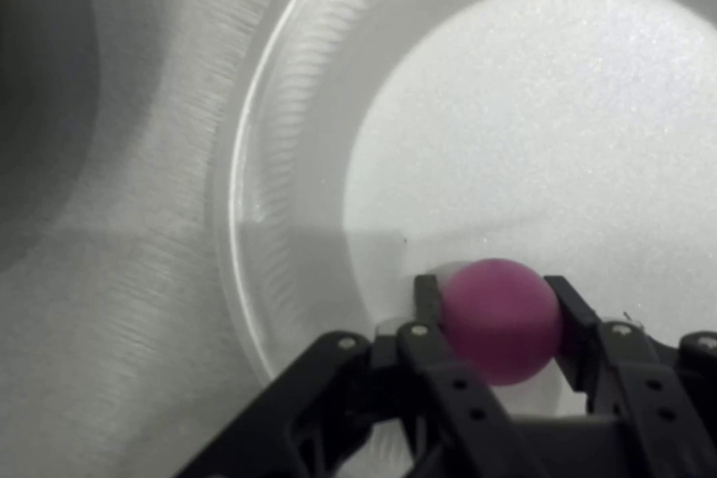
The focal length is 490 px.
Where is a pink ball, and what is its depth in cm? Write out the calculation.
Position in the image: (499, 329)
Opposite edges: (490, 258), (510, 385)
Size in the image = sqrt((510 - 490)^2 + (385 - 258)^2) = 129 px
True size ≈ 3.9 cm
Depth = focal length * true size / size in the image = 490 * 3.9 / 129 = 14.8 cm
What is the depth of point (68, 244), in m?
0.180
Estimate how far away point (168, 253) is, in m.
0.181
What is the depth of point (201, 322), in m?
0.186
